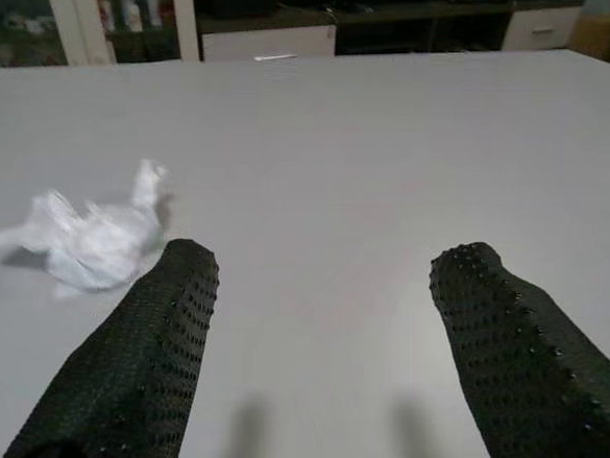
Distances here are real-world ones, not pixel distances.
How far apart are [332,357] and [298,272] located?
6.1 centimetres

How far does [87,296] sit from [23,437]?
19.4 centimetres

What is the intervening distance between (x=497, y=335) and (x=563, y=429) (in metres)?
0.018

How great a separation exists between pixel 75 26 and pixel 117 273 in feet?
3.842

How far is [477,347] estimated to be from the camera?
8.3cm

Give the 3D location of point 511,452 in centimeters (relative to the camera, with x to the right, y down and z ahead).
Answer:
(3.4, 3.7, 7.1)

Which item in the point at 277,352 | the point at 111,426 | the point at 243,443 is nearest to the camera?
the point at 111,426

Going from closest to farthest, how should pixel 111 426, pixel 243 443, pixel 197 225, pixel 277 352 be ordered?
pixel 111 426 < pixel 243 443 < pixel 277 352 < pixel 197 225

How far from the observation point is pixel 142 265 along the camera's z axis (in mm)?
248

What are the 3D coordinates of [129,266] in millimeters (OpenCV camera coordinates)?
(-99, 21, 239)

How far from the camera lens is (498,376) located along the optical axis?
75 millimetres

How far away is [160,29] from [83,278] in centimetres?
123.2

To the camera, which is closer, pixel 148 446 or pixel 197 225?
pixel 148 446

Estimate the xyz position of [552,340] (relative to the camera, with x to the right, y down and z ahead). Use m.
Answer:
(0.037, 0.017, 0.065)

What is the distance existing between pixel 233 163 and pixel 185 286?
0.938ft

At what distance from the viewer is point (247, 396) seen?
179mm

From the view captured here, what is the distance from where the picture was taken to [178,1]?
47.00 inches

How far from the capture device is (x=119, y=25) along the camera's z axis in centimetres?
120.4

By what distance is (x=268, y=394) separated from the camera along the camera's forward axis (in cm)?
18.0

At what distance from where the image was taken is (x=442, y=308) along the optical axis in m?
0.101

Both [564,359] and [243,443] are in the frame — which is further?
[243,443]

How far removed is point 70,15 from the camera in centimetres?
110.2

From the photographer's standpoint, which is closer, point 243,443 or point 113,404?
point 113,404
